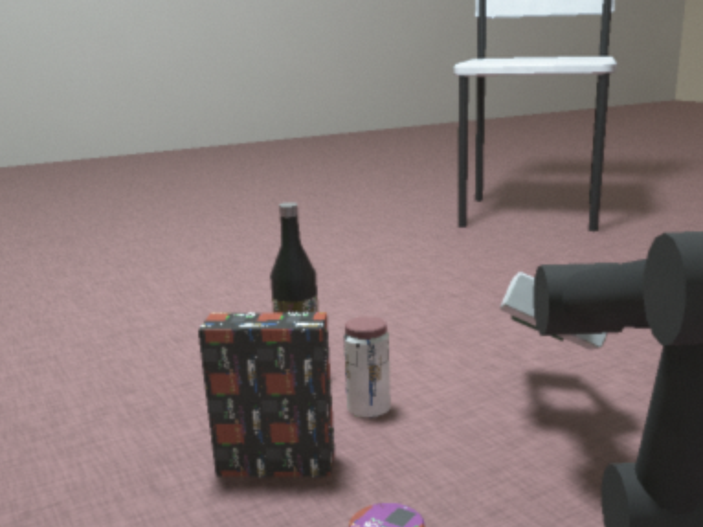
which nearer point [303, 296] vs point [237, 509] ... point [237, 509]
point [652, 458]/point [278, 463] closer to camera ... point [652, 458]
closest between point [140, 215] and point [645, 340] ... point [645, 340]
